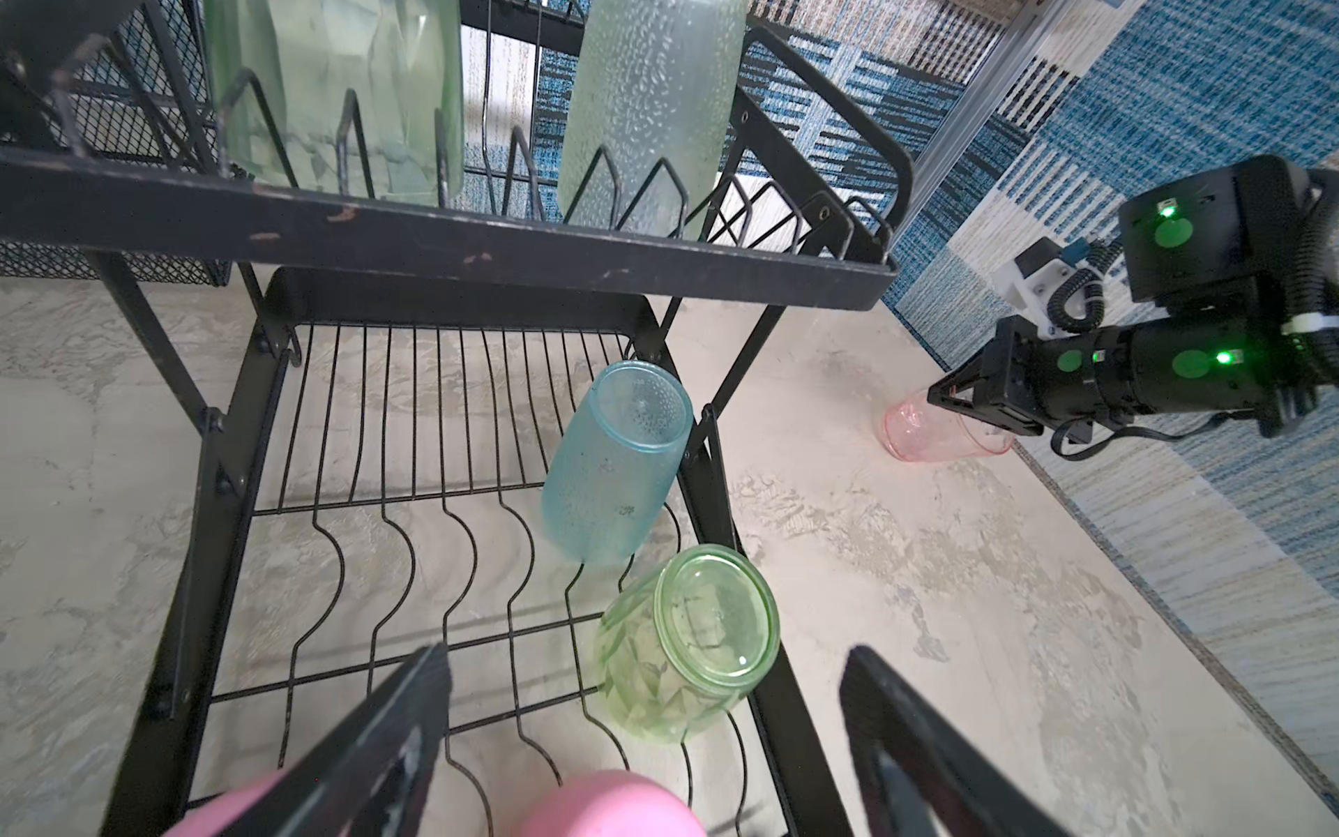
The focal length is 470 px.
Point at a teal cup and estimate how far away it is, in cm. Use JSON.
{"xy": [616, 464], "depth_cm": 24.3}
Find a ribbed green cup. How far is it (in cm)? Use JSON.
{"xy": [689, 646], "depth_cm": 21.1}
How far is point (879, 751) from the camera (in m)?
0.085
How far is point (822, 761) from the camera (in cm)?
23.9
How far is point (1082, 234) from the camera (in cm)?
54.2
